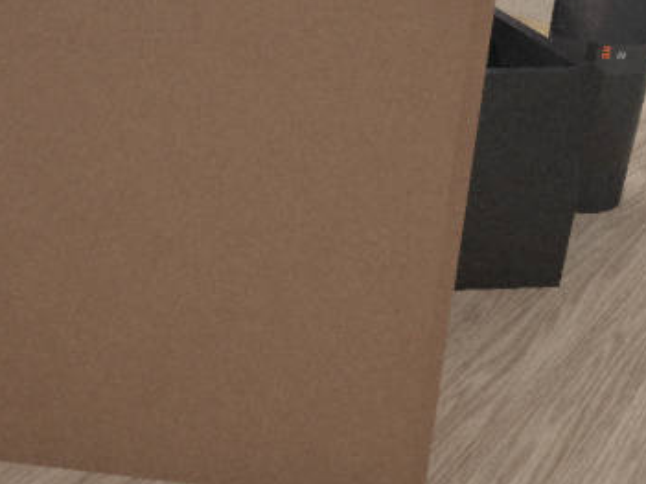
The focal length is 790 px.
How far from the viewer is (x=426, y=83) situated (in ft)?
1.042

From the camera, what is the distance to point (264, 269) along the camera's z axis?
1.189ft

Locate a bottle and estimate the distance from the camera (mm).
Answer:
[617,6], 664 mm

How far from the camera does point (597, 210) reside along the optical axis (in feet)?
2.472

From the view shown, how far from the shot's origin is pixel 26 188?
13.74 inches

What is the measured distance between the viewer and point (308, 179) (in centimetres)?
34.0

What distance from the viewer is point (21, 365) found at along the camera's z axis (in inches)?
15.67

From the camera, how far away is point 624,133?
2.370ft

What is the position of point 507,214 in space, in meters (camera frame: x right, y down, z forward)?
(0.133, -0.021, 0.596)

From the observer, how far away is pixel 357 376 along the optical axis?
0.388m
